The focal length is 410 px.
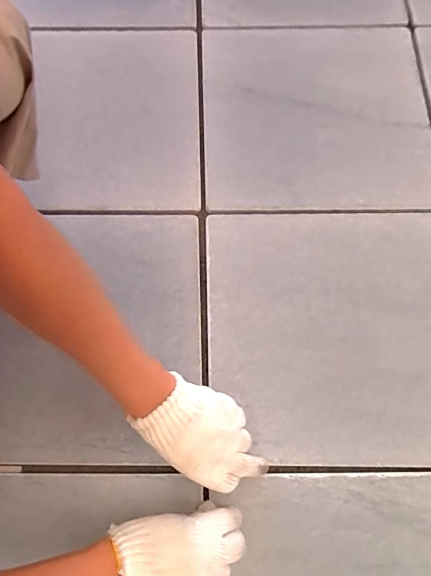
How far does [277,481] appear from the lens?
1.369 feet

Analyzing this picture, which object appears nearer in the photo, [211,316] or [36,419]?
[36,419]

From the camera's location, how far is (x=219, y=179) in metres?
0.563

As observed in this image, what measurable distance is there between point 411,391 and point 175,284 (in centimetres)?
28.9

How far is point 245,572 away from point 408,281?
14.75 inches

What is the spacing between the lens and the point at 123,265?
491 millimetres

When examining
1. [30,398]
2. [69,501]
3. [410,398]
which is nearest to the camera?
[69,501]

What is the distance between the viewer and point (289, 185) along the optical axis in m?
0.567

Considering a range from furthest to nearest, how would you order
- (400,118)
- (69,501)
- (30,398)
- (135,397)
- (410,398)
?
(400,118), (410,398), (30,398), (69,501), (135,397)

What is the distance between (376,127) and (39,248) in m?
0.536

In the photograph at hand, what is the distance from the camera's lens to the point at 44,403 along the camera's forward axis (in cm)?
42.0

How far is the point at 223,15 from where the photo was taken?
695 mm

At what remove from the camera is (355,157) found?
59.7cm

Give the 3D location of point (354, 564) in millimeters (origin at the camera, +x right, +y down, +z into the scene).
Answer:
(137, 279, 395)

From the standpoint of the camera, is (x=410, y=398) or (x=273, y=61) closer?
(x=410, y=398)

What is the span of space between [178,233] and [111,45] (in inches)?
13.08

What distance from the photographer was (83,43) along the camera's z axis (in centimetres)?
63.5

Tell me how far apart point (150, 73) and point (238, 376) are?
0.463 m

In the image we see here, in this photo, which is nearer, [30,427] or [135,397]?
[135,397]

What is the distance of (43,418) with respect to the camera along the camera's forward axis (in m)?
0.413

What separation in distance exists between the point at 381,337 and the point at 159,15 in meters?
0.569

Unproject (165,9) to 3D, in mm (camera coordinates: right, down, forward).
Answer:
(-85, -410, 678)

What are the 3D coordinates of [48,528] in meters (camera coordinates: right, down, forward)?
(-0.170, 0.244, 0.365)
